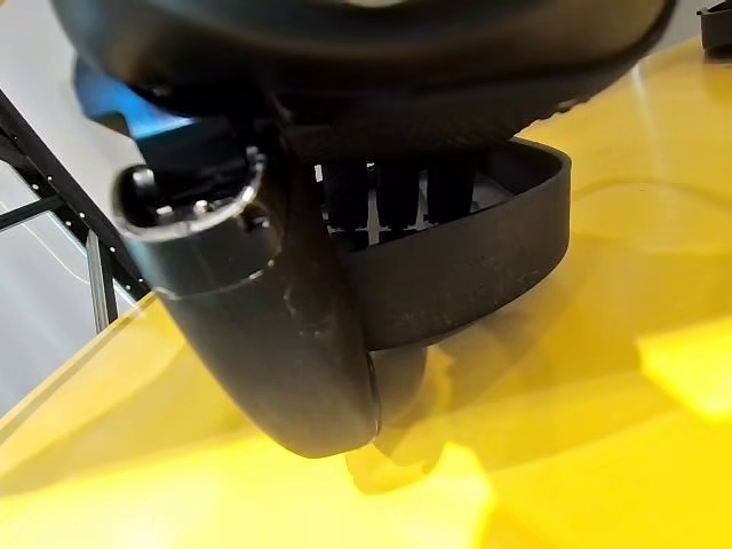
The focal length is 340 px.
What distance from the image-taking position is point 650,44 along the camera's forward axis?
51 mm

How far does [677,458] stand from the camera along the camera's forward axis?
0.270ft

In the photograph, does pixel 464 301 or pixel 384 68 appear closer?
pixel 384 68

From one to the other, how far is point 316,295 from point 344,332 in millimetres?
11

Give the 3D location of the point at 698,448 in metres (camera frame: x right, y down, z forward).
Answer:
(0.080, 0.039, 0.082)

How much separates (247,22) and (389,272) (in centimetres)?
5.2

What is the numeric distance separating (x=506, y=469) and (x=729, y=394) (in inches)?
2.38

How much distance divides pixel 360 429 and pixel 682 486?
0.074 metres

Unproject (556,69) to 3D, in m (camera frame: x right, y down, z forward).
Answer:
(0.027, -0.031, 0.049)

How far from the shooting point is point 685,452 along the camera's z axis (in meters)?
0.083

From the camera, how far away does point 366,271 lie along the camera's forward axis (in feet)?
0.263

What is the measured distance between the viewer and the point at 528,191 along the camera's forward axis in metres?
0.087

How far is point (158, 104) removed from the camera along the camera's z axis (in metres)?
0.052

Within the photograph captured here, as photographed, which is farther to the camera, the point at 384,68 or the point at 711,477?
the point at 711,477

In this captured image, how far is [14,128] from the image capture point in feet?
1.656

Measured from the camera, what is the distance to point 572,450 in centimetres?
9.5

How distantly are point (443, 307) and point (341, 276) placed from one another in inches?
1.21

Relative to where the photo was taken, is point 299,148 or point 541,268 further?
point 541,268

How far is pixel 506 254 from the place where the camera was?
8.7 cm

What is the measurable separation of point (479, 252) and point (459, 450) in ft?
0.209

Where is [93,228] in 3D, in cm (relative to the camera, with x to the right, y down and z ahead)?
(-43.3, -9.0, 55.2)
